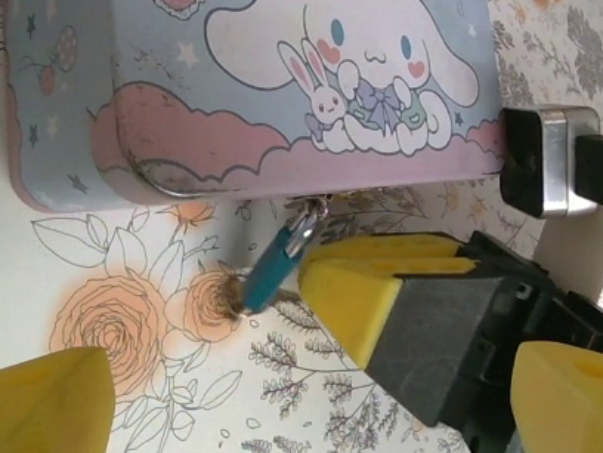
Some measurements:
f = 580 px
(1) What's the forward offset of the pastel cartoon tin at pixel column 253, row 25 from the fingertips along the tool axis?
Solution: 8 cm in the pointing direction.
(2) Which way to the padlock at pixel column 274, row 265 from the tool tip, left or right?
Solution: Should be left.
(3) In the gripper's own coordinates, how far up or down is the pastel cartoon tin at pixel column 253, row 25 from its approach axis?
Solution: It's 4 cm up in the gripper's frame.
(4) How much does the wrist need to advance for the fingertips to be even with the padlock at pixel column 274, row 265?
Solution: It's 10 cm.
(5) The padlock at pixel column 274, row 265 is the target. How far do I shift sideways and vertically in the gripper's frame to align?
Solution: It's 1 cm left and 5 cm down.
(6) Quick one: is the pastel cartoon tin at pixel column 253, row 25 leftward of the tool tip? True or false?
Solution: true
